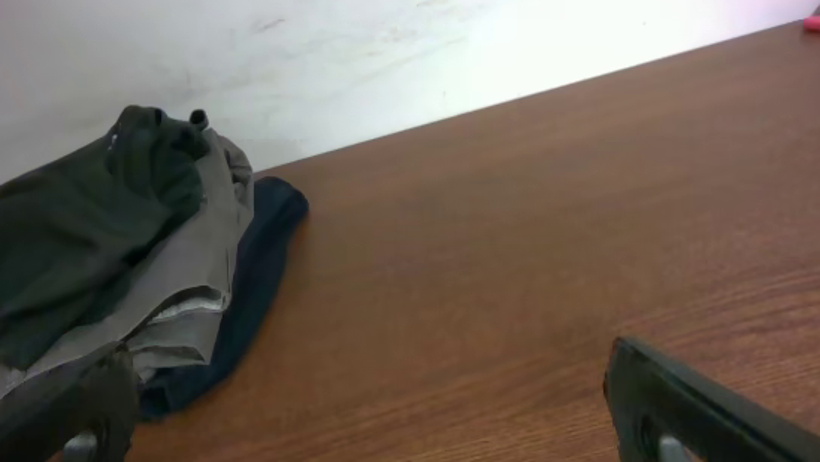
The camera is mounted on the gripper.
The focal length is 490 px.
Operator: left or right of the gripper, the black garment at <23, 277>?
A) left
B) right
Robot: A
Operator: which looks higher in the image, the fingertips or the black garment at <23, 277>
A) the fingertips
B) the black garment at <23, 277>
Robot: B
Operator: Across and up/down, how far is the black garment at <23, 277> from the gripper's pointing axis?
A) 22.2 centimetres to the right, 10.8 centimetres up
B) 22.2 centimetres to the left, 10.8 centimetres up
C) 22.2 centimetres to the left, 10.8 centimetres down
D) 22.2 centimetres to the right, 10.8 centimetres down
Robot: C
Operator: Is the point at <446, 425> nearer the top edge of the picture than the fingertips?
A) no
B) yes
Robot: A
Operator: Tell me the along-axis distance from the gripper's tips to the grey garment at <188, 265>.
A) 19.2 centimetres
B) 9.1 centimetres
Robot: A
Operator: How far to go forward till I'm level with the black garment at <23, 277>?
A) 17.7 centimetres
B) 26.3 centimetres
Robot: A
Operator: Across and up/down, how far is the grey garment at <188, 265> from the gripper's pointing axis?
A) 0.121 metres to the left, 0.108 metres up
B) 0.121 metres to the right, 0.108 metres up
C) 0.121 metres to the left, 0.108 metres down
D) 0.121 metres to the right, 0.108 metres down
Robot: C
